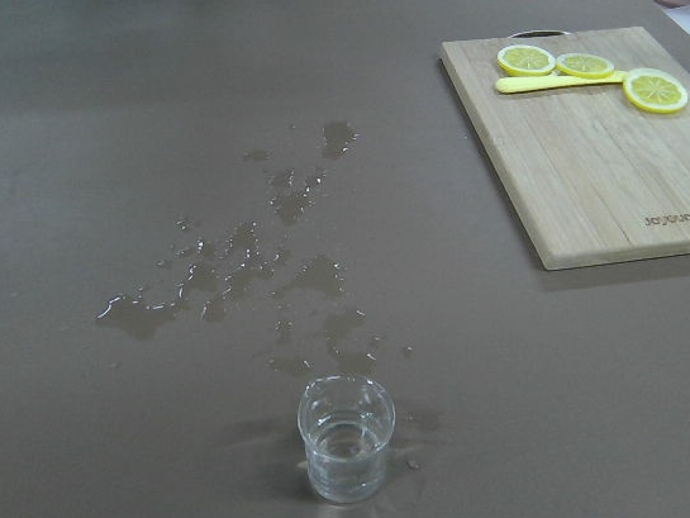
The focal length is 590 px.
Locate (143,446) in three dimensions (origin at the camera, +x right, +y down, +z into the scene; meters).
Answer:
(-0.120, 0.112, 0.351)

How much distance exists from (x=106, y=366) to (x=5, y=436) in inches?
2.71

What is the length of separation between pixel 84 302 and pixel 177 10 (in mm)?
470

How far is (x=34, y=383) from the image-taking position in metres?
0.381

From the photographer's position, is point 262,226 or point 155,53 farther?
point 155,53

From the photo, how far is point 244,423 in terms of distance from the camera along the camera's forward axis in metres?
0.359

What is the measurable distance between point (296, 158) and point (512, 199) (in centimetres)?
19.5

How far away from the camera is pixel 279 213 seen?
0.489 m

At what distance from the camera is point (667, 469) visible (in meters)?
0.334

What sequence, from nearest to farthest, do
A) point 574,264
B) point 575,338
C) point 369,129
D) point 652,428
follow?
point 652,428, point 575,338, point 574,264, point 369,129

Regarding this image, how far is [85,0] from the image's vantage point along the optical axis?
0.772 metres

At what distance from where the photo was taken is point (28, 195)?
1.666ft

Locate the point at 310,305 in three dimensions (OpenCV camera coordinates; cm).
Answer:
(-2.5, 3.4, 42.1)

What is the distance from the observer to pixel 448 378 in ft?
1.243

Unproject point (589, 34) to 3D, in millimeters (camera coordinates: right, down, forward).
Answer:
(274, -252, 654)

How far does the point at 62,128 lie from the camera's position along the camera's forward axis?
1.885 feet

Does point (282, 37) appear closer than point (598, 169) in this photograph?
No

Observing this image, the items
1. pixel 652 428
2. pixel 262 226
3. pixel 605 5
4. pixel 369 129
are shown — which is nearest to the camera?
pixel 652 428

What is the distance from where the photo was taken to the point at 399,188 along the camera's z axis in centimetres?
50.8

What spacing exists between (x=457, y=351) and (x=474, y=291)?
5.5 cm

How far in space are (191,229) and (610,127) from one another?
1.261 feet

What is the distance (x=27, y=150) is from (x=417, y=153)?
363 millimetres

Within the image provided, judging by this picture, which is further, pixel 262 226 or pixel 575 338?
pixel 262 226
